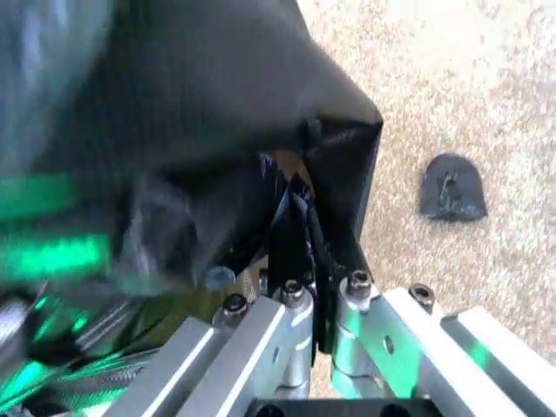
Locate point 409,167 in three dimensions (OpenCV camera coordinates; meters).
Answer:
(0.151, -0.035, 0.315)

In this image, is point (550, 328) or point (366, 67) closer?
point (550, 328)

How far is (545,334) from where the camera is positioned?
0.254 meters

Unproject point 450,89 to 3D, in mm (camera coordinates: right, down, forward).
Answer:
(202, -103, 321)

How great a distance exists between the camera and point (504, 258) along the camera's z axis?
0.275 meters

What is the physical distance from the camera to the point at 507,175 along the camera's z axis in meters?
0.289

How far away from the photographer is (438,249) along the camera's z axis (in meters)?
0.291

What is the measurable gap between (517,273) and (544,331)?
42mm

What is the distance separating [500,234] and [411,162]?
100 mm

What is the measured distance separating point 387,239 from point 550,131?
7.18 inches

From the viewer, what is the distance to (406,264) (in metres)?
0.295

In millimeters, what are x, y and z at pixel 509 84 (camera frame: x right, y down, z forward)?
(258, -102, 306)

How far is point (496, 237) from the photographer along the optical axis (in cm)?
28.0

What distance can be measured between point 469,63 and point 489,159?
3.50 inches

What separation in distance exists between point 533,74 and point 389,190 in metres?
0.178

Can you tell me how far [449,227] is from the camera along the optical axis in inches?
11.54

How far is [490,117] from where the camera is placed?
0.304 meters

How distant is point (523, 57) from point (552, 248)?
15.8cm

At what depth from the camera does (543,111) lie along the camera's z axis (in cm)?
29.3
